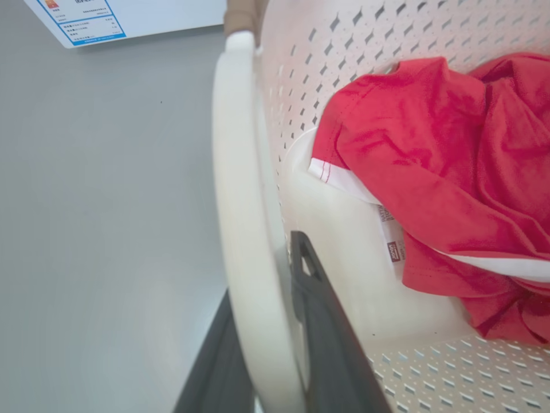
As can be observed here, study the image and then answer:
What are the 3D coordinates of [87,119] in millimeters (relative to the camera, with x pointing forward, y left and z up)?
(218, 146, 69)

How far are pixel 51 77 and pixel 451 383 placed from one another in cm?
35.2

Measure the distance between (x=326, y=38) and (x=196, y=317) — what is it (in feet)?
0.660

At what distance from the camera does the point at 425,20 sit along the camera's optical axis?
5.80 inches

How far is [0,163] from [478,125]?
35.4cm

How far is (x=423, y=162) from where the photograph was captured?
0.618 feet

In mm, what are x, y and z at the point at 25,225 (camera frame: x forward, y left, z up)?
(212, 189, -14)

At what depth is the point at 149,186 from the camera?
21.6cm

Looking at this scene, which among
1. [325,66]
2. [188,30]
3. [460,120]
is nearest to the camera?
[325,66]

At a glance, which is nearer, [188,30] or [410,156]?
[410,156]

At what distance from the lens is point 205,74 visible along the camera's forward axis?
0.733 feet

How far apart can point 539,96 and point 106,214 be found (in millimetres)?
306

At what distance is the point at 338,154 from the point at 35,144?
0.769 feet

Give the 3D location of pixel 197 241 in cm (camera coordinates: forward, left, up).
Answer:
(21.5, 5.8, -2.6)

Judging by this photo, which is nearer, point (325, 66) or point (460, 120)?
point (325, 66)

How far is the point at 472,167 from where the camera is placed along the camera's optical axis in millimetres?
185

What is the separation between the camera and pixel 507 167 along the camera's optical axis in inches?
6.55

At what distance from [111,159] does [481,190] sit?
266 mm

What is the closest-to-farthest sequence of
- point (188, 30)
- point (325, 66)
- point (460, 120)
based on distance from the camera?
point (325, 66) < point (460, 120) < point (188, 30)

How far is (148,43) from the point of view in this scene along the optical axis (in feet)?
0.732

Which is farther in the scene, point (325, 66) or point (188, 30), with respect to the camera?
point (188, 30)

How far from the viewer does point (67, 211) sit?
0.700 feet

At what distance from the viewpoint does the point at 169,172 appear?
218 mm
